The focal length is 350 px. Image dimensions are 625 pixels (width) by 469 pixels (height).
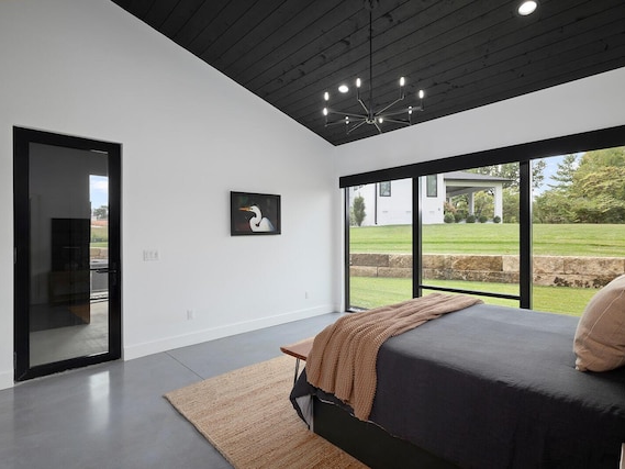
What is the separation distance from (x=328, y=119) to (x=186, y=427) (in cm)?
407

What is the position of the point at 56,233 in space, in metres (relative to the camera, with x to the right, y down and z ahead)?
(-2.49, -0.01, 3.33)

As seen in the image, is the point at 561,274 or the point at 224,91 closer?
the point at 561,274

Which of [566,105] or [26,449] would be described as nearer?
[26,449]

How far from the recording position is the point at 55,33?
3.25 meters

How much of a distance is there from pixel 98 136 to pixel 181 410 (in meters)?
2.74

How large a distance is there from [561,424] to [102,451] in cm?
246

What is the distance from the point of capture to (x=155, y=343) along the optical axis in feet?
12.7

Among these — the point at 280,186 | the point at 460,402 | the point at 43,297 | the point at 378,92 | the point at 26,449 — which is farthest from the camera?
the point at 280,186

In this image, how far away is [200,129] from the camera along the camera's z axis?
423cm

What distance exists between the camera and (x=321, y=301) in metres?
5.65

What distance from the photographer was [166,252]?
12.9 ft

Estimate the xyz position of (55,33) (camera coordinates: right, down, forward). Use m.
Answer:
(-2.44, -1.91, 3.25)

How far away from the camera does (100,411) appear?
2.60 m

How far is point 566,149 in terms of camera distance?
3462mm

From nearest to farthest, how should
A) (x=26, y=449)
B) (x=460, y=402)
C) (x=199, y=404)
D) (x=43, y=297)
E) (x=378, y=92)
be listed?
(x=460, y=402)
(x=26, y=449)
(x=199, y=404)
(x=43, y=297)
(x=378, y=92)

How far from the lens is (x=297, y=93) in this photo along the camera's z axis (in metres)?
4.56

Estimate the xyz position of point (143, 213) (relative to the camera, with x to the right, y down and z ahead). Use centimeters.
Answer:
(-185, -23, 377)

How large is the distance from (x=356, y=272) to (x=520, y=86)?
10.9 ft

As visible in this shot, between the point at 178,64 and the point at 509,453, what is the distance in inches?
181

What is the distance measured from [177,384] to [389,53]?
12.3ft

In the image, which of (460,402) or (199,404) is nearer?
(460,402)

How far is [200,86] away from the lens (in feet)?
14.0
